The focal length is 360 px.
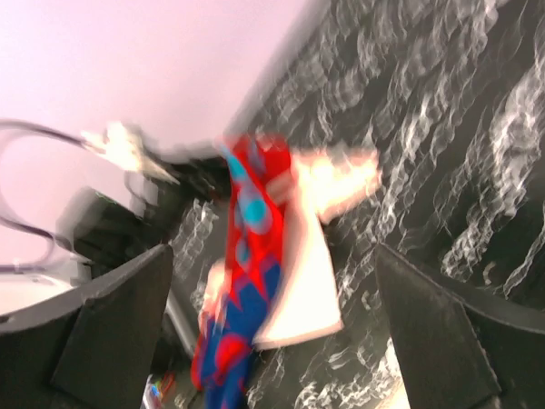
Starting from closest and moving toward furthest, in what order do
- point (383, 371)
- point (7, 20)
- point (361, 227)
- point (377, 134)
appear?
point (383, 371) → point (361, 227) → point (377, 134) → point (7, 20)

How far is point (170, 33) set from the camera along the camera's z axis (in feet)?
2.180

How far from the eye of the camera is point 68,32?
23.20 inches

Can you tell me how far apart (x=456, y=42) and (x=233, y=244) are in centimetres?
39.9

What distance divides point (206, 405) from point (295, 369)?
0.497 feet

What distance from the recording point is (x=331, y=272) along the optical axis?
44.4 cm

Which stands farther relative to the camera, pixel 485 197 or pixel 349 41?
pixel 349 41

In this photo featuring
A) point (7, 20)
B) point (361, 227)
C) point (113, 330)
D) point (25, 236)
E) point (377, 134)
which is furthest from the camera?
point (25, 236)

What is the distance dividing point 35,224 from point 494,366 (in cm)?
78.3

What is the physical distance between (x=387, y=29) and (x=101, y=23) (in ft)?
1.571

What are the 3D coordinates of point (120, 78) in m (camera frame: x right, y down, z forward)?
(-0.279, -0.231, 0.652)

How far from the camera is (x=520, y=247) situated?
0.316m

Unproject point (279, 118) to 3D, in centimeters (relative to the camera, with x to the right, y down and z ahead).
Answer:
(1.3, -16.0, 66.3)

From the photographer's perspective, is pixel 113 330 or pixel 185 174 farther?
pixel 185 174

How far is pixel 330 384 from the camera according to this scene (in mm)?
384

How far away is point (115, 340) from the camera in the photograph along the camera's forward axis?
0.317 feet

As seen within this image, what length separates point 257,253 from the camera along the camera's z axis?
46.1 cm

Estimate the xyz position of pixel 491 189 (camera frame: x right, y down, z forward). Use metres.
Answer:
(0.223, -0.015, 0.356)

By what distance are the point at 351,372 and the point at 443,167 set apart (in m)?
0.248

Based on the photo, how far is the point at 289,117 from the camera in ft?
2.113

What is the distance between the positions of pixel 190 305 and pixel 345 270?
304mm

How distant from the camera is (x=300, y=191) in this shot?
0.517m

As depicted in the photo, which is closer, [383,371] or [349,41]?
[383,371]
